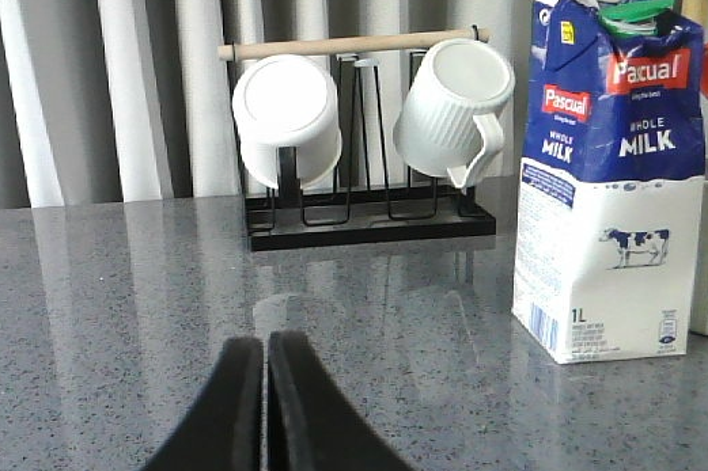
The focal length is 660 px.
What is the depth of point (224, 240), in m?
0.621
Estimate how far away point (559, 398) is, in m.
0.355
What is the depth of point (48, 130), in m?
0.744
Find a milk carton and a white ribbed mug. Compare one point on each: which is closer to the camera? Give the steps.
Milk carton: at (612, 166), depth ~ 34.5 cm
White ribbed mug: at (449, 133), depth ~ 55.0 cm
Compare the depths: 34.5 < 55.0
Closer: milk carton
